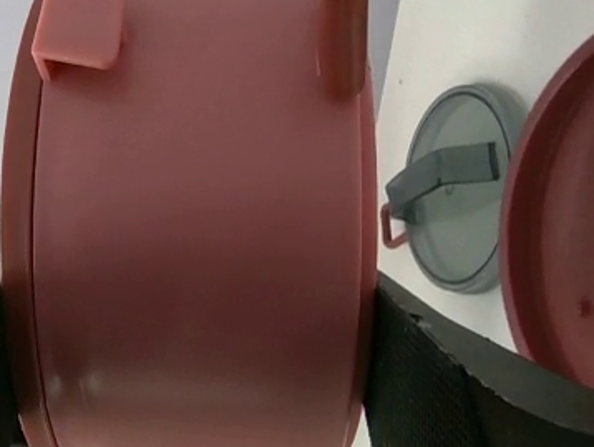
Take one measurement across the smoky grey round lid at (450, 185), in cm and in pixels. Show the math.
Actual size ≈ 13.9 cm
Endpoints: (435, 283), (466, 84)
Size in pixels = sqrt((466 - 435)^2 + (283 - 84)^2) = 201 px
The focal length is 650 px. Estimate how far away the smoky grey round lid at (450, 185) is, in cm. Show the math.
Distance = focal length * actual size / size in pixels = 650 * 13.9 / 201 = 45.0 cm
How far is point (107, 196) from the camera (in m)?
0.111
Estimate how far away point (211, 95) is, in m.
0.113
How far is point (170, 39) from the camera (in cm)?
11.7
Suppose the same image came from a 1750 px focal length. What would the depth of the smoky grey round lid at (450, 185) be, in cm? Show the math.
Distance = focal length * actual size / size in pixels = 1750 * 13.9 / 201 = 121.0 cm
